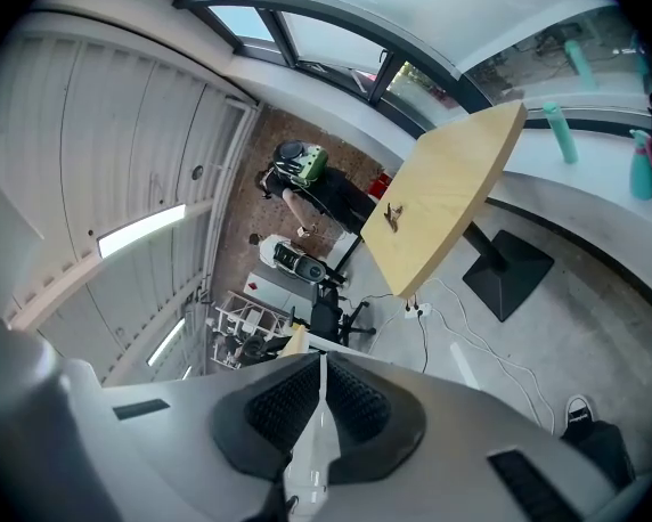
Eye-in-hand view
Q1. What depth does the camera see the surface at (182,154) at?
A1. The camera sees the surface at (182,154) at a depth of 175.9 cm.

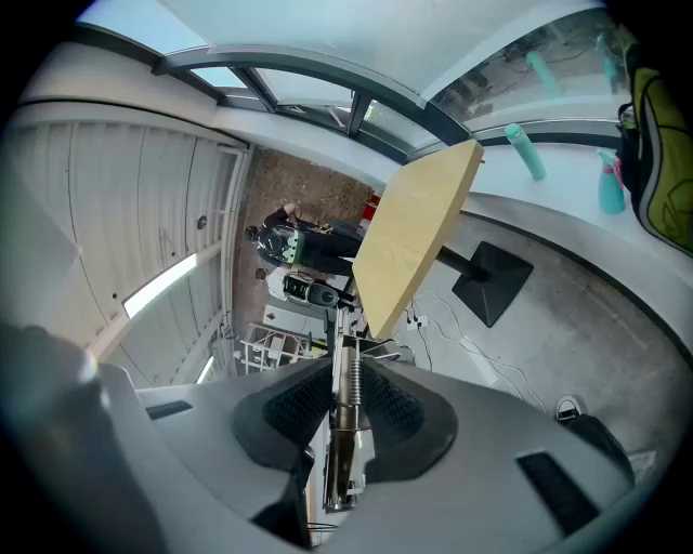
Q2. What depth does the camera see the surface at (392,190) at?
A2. The camera sees the surface at (392,190) at a depth of 76.1 cm.

